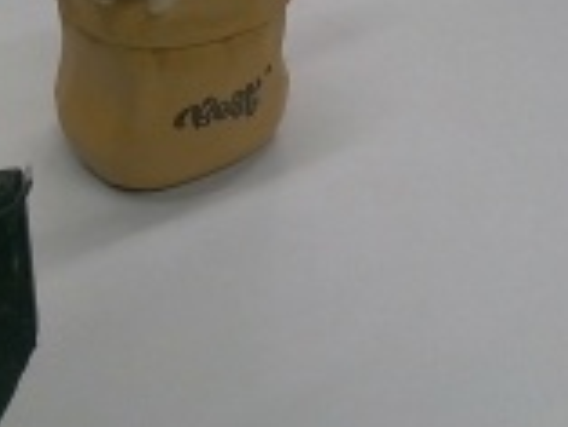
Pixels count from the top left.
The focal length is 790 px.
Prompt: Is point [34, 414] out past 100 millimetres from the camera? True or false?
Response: true

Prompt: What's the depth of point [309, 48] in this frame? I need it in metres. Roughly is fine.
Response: Looks like 0.35 metres.

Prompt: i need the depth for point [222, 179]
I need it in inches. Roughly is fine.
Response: That's 11 inches.

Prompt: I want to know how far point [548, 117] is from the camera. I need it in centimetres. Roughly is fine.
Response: It's roughly 32 centimetres from the lens.

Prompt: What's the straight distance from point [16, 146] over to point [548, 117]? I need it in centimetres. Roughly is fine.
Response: Just about 21 centimetres.

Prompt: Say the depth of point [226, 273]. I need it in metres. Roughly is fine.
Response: Estimated at 0.25 metres.

